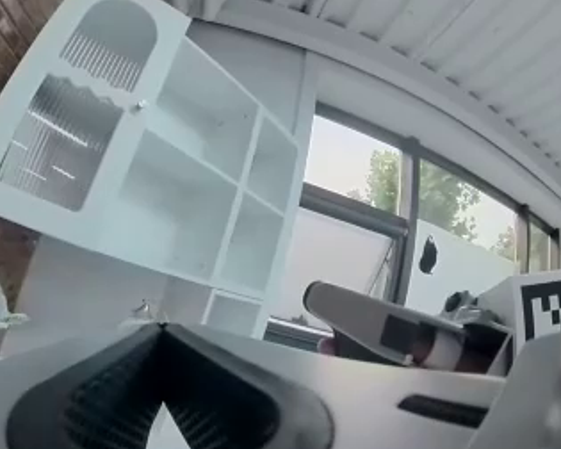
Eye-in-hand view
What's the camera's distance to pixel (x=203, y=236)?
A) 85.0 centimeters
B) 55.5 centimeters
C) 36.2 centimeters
A
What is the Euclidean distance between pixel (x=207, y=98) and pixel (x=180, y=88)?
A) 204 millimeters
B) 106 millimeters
B
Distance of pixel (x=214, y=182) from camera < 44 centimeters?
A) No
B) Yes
A
